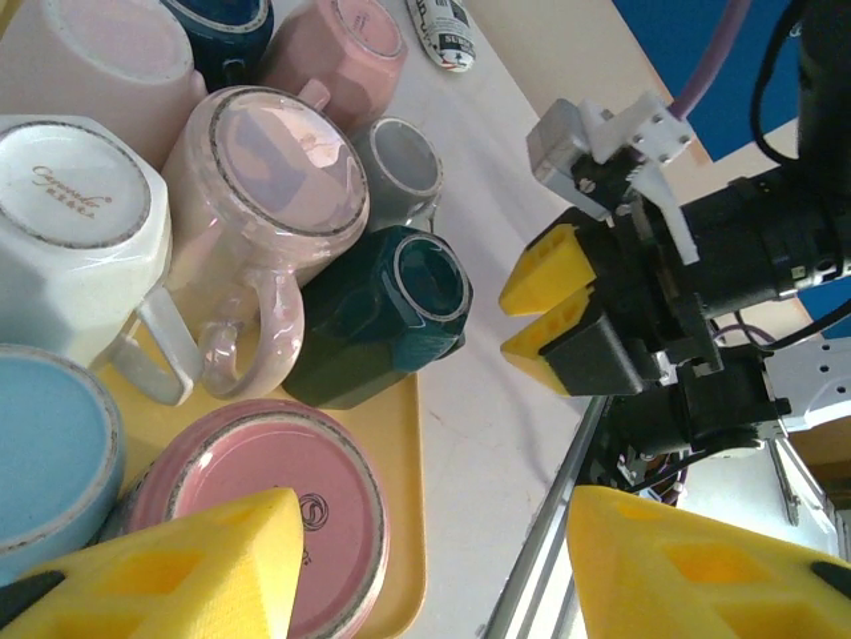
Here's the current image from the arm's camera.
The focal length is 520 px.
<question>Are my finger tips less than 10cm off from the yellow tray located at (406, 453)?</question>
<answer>No.</answer>
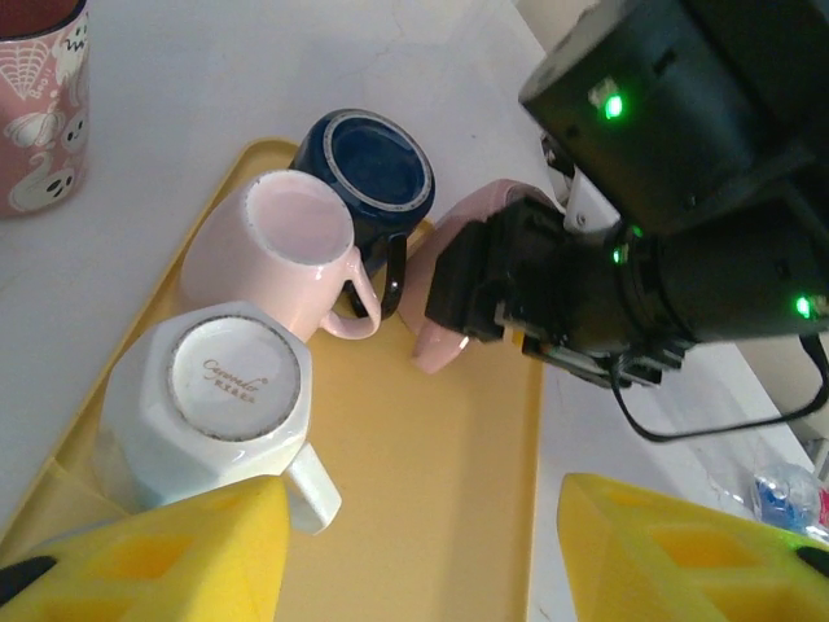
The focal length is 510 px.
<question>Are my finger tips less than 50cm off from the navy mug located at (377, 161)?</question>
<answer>Yes.</answer>
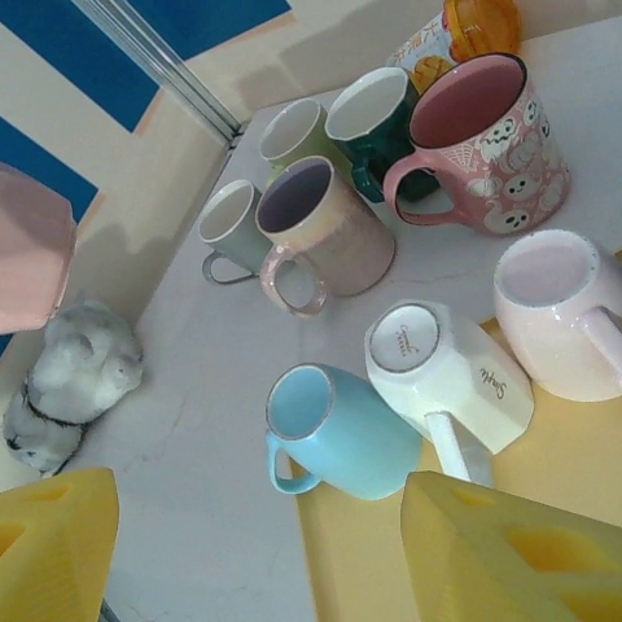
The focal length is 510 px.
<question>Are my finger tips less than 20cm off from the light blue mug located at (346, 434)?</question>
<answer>No.</answer>
